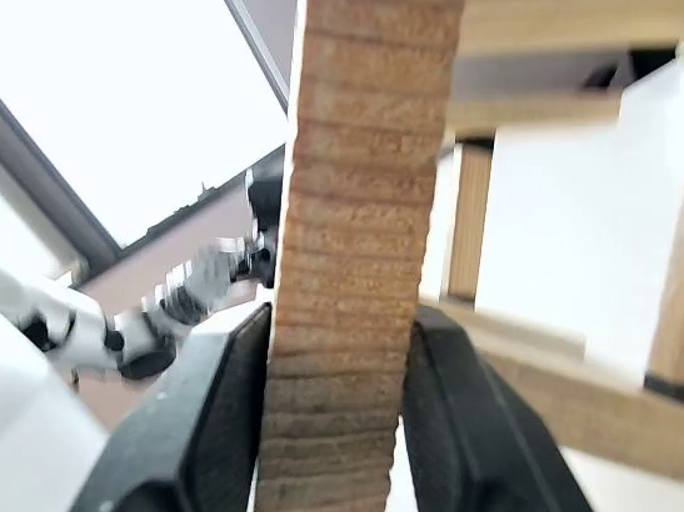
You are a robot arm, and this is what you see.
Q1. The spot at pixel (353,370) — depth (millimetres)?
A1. I'd estimate 80 millimetres.

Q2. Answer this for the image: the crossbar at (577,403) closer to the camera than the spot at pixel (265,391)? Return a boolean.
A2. false

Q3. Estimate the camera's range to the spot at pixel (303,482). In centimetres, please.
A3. 8.2 centimetres, roughly.

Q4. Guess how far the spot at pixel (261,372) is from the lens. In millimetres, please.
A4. Maybe 83 millimetres.

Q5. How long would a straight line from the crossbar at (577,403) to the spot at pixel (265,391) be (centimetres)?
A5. It's about 8.7 centimetres.

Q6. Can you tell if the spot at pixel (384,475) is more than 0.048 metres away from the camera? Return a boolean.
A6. true

